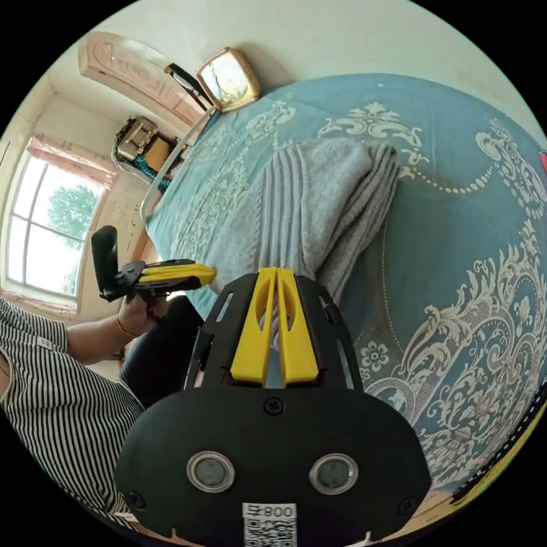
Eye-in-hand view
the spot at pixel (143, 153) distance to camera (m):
1.42
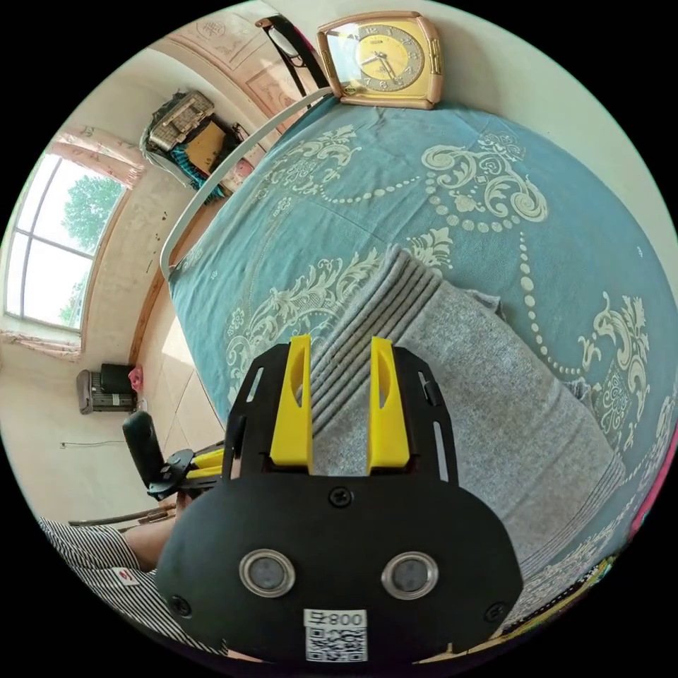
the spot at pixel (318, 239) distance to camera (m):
0.30
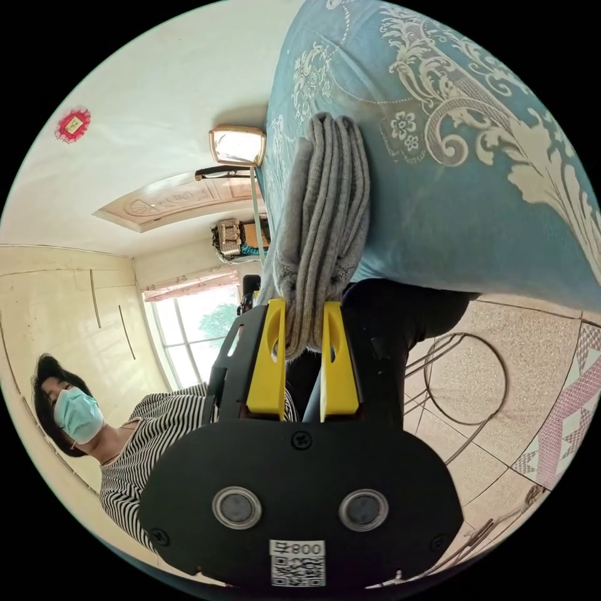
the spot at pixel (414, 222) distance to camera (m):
0.14
